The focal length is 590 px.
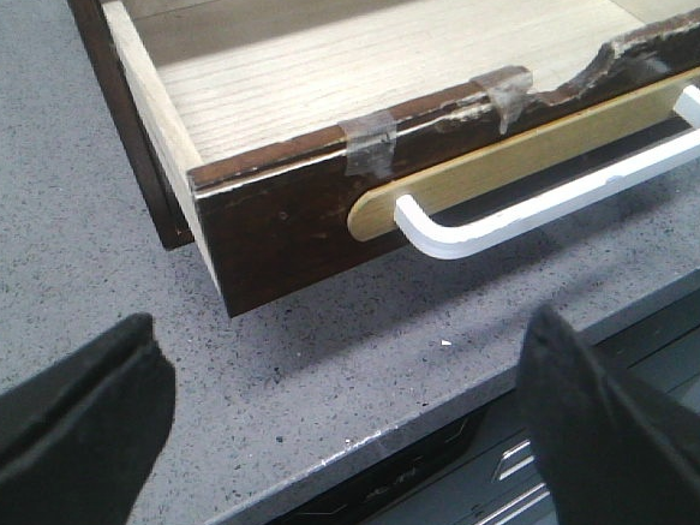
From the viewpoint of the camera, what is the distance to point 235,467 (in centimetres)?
32.2

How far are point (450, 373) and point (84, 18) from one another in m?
0.27

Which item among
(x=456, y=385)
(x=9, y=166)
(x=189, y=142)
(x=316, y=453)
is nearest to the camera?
(x=189, y=142)

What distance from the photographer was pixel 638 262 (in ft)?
1.30

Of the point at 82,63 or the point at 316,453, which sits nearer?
the point at 316,453

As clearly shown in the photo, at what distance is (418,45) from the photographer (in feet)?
1.15

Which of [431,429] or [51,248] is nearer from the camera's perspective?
[431,429]

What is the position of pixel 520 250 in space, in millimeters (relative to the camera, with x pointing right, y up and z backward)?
(117, 8, -405)

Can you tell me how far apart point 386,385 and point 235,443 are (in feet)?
0.29

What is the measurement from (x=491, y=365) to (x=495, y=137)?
0.547ft

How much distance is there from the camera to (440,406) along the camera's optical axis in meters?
0.34

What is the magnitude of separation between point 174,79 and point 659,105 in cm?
25.5

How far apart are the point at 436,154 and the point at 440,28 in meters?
0.17

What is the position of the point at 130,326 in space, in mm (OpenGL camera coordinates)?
(-35, -10, -95)

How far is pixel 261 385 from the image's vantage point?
1.148 ft

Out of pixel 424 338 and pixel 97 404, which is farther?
pixel 424 338

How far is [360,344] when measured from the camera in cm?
36.4

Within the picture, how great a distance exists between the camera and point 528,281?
39.0 cm

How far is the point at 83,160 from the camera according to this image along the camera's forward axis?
0.47 metres

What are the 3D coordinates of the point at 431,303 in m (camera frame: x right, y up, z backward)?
(0.053, -0.026, -0.381)

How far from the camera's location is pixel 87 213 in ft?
1.43

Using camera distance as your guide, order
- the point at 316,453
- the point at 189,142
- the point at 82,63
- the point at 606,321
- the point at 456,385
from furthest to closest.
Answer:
the point at 82,63
the point at 606,321
the point at 456,385
the point at 316,453
the point at 189,142

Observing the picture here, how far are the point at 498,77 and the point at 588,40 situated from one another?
0.17m
